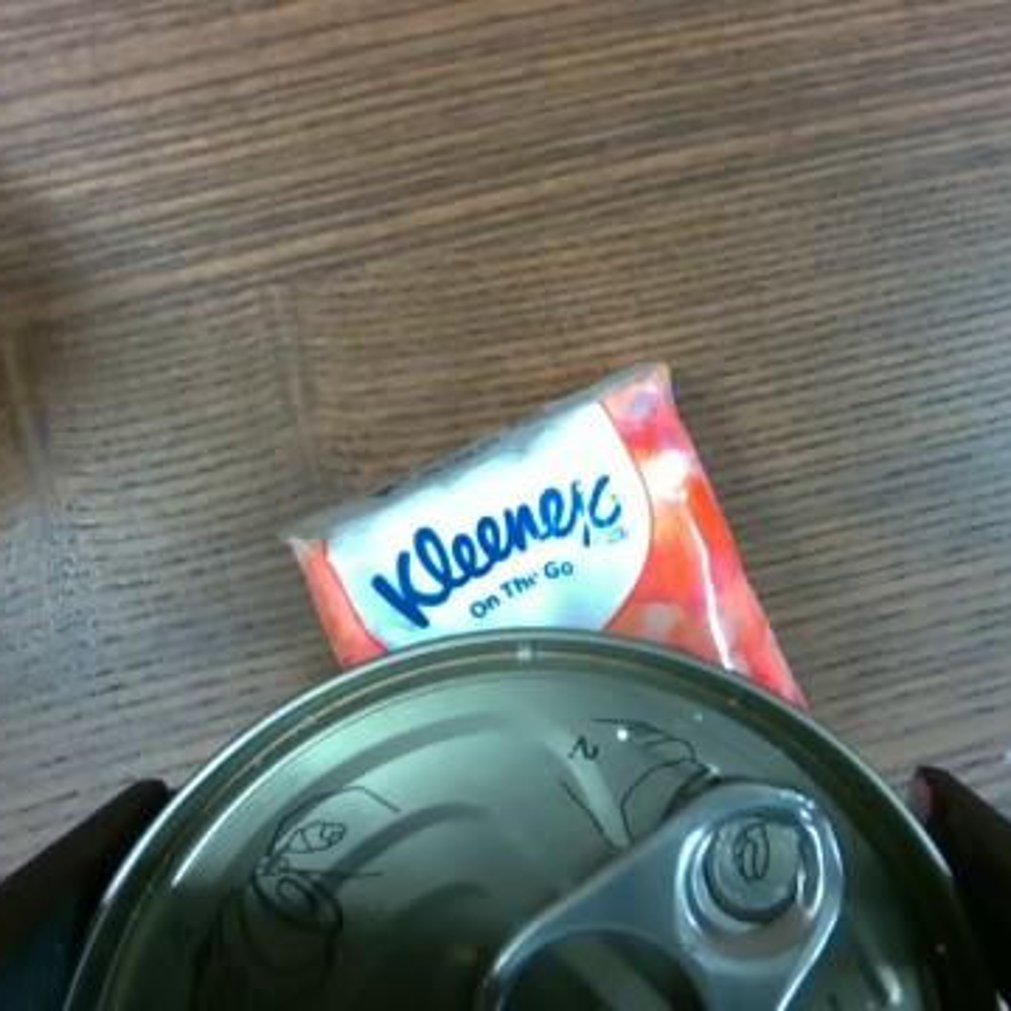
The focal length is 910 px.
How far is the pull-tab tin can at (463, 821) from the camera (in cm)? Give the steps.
Real span ≈ 6.3 cm
Edges: (158, 821), (914, 821)
Apparent span = 914 - 158 = 756 px
Distance from the camera = focal length · real span / apparent span = 910 · 6.3 / 756 = 7.6 cm
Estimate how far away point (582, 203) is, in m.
0.13
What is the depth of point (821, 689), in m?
0.14
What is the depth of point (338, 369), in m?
0.13
